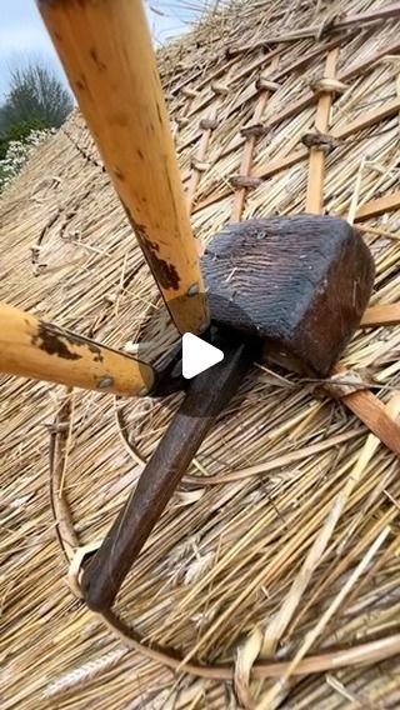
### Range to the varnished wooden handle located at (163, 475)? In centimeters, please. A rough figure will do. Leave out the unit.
76

